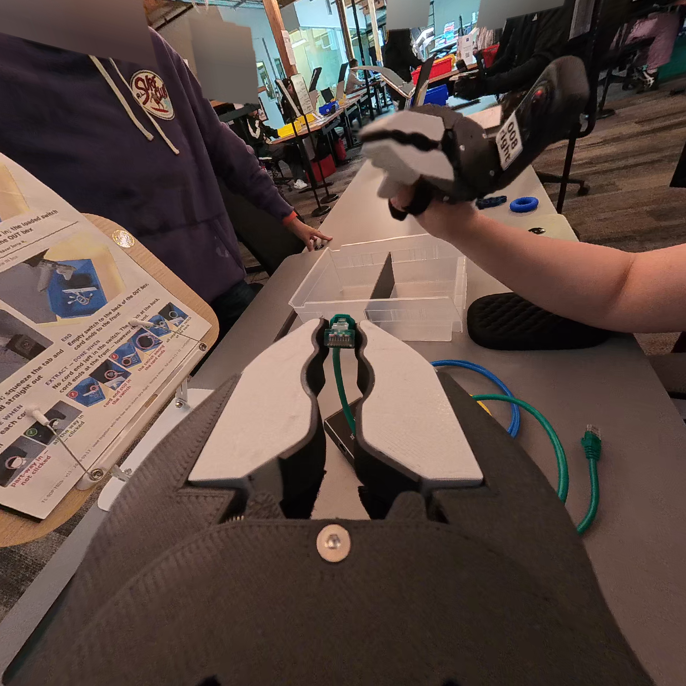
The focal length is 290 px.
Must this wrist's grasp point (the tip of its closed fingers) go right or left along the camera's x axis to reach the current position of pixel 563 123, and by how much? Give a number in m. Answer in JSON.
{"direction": "right", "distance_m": 0.179}

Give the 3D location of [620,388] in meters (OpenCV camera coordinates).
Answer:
(0.338, 0.055, 0.351)

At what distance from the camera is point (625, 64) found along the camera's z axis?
3.142 metres

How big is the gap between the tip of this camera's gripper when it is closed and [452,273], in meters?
0.518

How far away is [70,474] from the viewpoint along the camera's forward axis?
0.294m

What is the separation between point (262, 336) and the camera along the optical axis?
65.7cm

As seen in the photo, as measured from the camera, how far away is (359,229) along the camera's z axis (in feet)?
3.345

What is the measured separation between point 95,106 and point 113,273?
0.444 meters

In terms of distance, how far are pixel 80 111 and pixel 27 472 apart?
65.5cm

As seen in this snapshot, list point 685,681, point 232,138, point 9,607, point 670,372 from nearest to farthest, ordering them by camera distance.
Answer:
point 685,681, point 670,372, point 232,138, point 9,607

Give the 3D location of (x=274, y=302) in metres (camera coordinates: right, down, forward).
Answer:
(-0.178, -0.105, 0.752)

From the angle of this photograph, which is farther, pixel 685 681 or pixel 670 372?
pixel 670 372

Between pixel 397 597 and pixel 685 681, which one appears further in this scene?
pixel 685 681

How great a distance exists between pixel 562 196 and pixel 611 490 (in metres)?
1.901

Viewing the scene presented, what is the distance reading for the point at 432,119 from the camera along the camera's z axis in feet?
0.891

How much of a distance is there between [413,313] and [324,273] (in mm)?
259

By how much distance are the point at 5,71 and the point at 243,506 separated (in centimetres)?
85.3

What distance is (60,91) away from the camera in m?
0.525

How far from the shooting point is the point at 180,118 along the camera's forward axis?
67.8cm

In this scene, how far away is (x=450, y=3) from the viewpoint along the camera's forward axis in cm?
401.8

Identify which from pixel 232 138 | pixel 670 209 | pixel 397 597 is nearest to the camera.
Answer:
pixel 397 597

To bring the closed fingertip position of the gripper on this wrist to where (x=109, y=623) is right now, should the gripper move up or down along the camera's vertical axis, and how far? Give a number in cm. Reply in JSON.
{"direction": "down", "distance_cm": 5.0}

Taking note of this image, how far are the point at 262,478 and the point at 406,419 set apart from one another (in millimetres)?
39

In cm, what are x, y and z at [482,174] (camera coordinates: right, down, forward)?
(13.8, -16.7, 28.5)

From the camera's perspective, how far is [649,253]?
36.2 centimetres

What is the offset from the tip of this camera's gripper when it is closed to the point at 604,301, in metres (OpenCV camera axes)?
(0.342, -0.046, 0.233)

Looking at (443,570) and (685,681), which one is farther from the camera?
(685,681)
